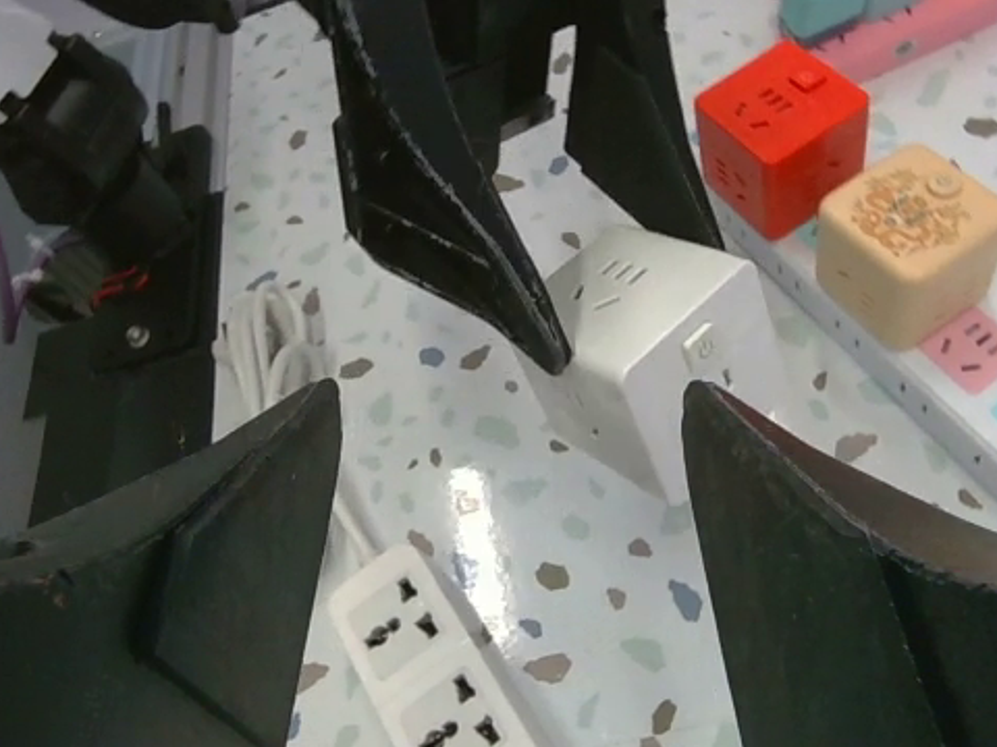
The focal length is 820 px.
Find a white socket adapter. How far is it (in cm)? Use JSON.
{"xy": [659, 312], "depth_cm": 23.5}
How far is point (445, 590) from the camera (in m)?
0.360
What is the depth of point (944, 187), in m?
0.327
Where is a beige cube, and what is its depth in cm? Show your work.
Position in the image: (912, 233)
Edges: (846, 311), (967, 177)
Apparent size = sqrt((967 - 846)^2 + (311 - 177)^2) = 181 px
Actual size ≈ 7.4 cm
Depth = focal length * actual size / apparent size = 820 * 7.4 / 181 = 33.5 cm
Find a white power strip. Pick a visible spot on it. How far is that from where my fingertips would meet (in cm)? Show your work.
Where the fingertips would meet: at (509, 401), depth ≈ 14.9 cm
White power strip: at (439, 694), depth ≈ 33.1 cm
Ahead = object depth - fingertip depth = 33.1 - 14.9 = 18.2 cm
Right of the fingertips ≈ -3.0 cm
Down from the fingertips ≈ 14.2 cm
Straight-line distance = sqrt(ahead^2 + right^2 + down^2) = sqrt(18.2^2 + (-3.0)^2 + 14.2^2) = 23.3 cm
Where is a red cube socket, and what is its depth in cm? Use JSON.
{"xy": [784, 125], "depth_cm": 36.7}
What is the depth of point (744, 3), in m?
0.546
